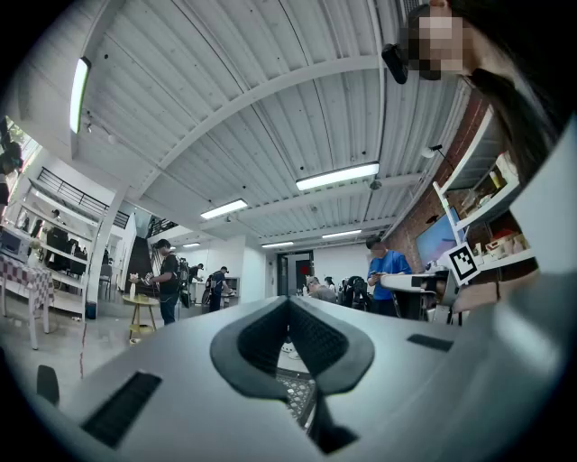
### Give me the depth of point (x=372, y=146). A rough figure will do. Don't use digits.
one hundred sixty-seven centimetres

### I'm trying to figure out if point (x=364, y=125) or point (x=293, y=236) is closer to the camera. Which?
point (x=364, y=125)

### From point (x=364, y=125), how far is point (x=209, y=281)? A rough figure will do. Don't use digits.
four hundred seventy centimetres

